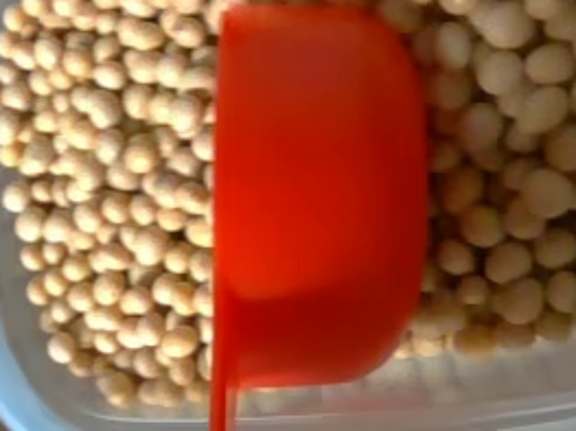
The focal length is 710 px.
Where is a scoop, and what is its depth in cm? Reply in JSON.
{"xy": [320, 119], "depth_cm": 9.7}
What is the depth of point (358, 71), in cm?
10.1
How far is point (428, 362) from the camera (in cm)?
12.0
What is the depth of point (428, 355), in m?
0.120
